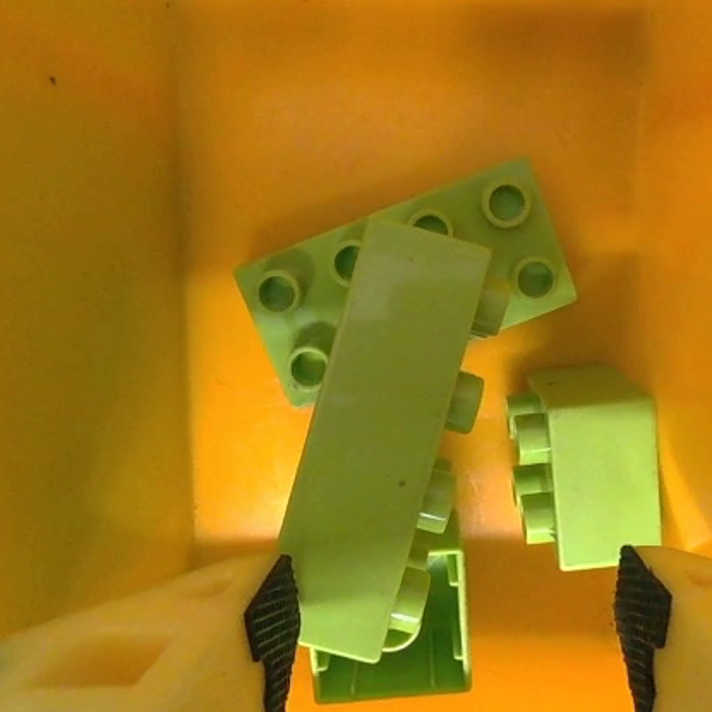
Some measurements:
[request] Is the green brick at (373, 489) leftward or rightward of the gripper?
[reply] Left
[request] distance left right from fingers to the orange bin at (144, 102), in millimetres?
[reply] 57 millimetres to the left
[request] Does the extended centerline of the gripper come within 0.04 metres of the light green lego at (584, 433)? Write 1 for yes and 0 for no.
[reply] 1
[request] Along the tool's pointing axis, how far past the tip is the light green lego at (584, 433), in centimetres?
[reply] 3.0 centimetres
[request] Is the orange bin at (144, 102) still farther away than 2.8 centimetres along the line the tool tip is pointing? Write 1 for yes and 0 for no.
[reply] 1
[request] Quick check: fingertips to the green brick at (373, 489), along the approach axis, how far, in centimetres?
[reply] 1.2 centimetres
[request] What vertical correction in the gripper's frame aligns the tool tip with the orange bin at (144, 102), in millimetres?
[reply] 57 millimetres up
